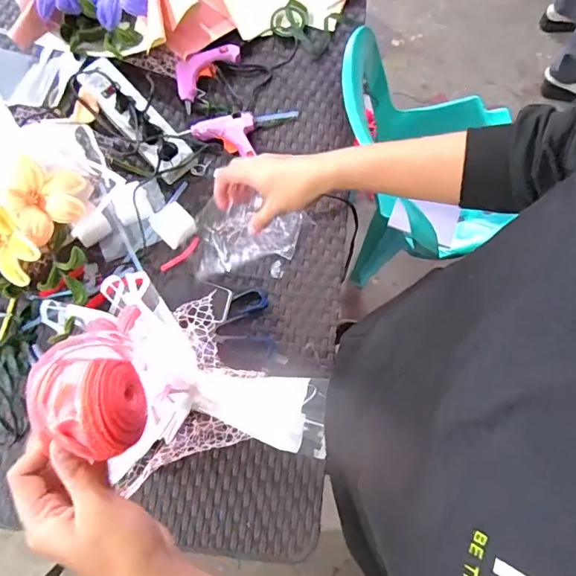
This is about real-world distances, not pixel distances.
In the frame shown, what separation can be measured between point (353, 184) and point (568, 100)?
1526 millimetres

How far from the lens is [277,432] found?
2.097 ft

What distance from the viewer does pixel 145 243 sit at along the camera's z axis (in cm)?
74.5

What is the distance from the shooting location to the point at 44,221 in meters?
0.683

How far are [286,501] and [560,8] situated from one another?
1791mm

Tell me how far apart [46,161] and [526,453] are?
0.723 meters

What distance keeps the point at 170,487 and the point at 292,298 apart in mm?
326

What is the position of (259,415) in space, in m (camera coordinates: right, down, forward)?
(-0.039, 0.172, 0.638)

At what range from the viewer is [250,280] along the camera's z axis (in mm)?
733

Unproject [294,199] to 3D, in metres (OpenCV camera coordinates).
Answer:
(0.006, -0.090, 0.481)

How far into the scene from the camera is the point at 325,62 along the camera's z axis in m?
0.815

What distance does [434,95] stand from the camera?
163.2 cm

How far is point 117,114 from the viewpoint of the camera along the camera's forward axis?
0.763 meters

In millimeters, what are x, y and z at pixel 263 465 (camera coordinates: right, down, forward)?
(-36, 257, 687)

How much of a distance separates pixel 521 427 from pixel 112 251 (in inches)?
26.44

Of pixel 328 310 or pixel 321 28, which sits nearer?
pixel 328 310

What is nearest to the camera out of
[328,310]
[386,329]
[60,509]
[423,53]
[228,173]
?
[60,509]

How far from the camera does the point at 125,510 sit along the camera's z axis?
1.009 ft

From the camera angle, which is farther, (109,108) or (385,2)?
(385,2)

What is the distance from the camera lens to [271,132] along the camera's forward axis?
2.588 ft

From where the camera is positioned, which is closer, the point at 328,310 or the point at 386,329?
the point at 386,329

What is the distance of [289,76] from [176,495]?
69.2 cm

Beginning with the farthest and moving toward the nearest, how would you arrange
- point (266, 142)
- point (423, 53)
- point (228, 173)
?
1. point (423, 53)
2. point (266, 142)
3. point (228, 173)
